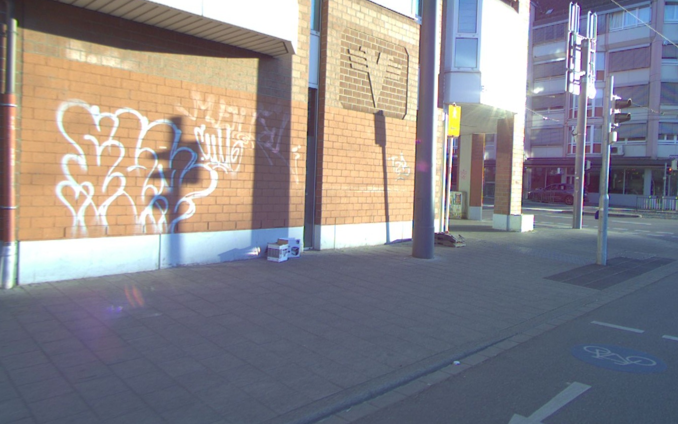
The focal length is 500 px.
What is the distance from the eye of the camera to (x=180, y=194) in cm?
715

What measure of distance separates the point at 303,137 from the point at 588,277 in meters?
5.21

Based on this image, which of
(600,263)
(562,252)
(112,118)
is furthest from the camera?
(562,252)

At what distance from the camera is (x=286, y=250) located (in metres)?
8.18

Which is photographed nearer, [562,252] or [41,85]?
[41,85]

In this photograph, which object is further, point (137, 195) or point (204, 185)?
point (204, 185)

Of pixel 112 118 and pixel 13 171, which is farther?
pixel 112 118

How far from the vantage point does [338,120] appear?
9339mm

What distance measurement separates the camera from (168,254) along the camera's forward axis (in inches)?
278

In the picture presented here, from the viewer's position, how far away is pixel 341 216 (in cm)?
954

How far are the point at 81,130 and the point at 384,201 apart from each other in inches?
240

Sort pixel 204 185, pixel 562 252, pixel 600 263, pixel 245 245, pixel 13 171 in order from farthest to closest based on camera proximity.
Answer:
pixel 562 252 > pixel 600 263 > pixel 245 245 > pixel 204 185 > pixel 13 171

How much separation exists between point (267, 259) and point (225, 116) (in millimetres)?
2272

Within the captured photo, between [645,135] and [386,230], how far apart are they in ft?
148

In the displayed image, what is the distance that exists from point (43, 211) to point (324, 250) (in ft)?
15.4

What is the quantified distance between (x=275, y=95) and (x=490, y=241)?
621 cm

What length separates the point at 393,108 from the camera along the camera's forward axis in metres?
10.5

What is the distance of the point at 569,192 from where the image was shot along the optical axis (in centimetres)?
3880

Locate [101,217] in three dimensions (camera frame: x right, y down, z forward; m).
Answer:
(-3.09, 0.07, 6.35)

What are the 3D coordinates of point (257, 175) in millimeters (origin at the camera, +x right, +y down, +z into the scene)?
(-1336, -581, 8085)

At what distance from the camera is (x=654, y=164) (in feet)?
131

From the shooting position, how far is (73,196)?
6.10 metres

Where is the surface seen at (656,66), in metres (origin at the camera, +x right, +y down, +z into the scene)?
(25.01, -11.01, 39.41)
